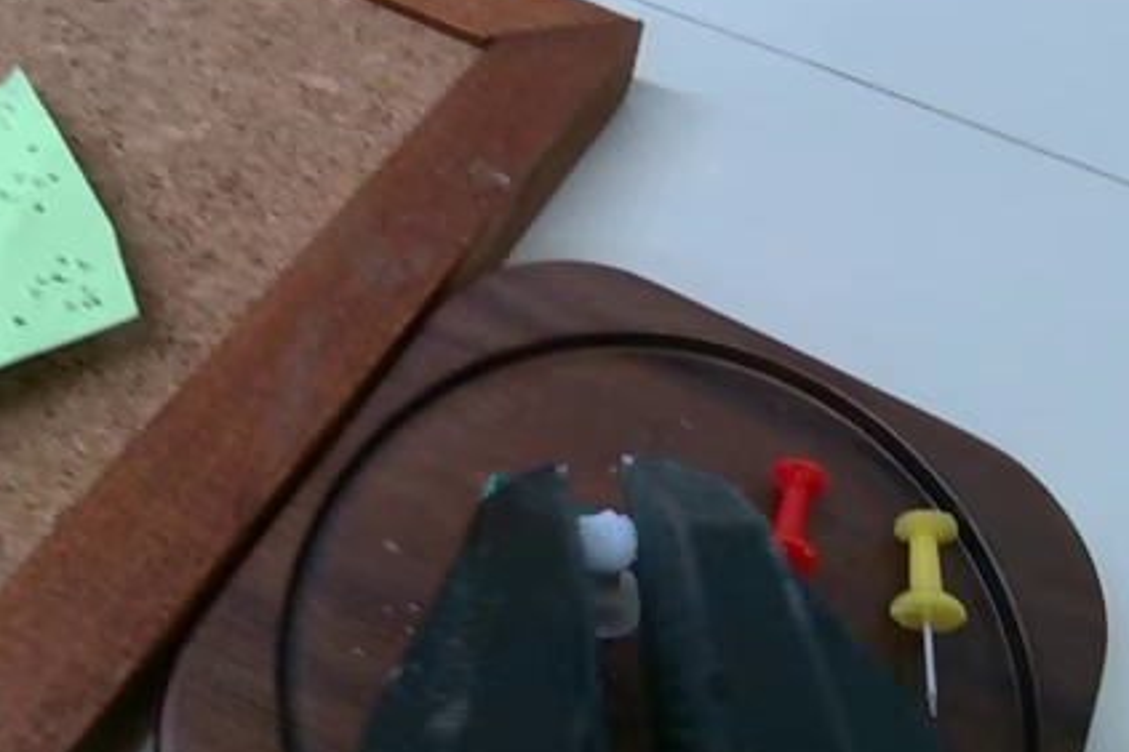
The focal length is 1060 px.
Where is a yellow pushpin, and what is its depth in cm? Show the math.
Location: (927, 612)
Edge pixels: (927, 510), (927, 702)
Size in the image = 702 - 510 = 192 px
Actual size ≈ 2.2 cm
Depth = focal length · actual size / size in the image = 1060 · 2.2 / 192 = 12.1 cm
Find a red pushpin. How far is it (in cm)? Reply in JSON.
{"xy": [804, 478], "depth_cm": 12.7}
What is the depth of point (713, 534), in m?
0.079
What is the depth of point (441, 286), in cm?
13.4
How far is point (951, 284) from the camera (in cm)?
16.2
